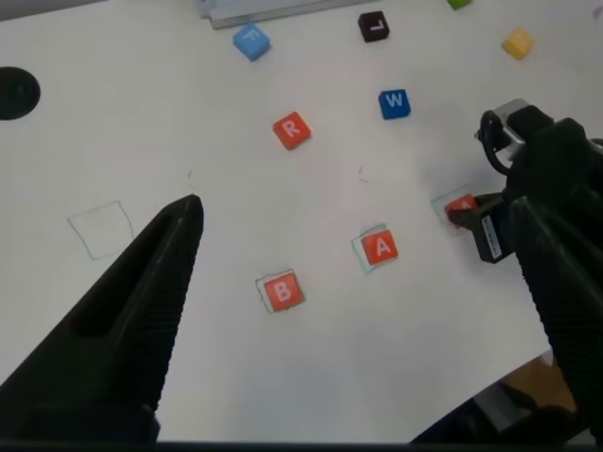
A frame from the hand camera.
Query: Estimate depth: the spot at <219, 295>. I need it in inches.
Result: The depth of the spot at <219, 295> is 16.0 inches.
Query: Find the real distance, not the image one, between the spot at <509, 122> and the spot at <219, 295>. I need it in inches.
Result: Between the spot at <509, 122> and the spot at <219, 295>, the distance is 12.0 inches.
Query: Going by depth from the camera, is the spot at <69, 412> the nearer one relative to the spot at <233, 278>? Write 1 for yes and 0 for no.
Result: 1
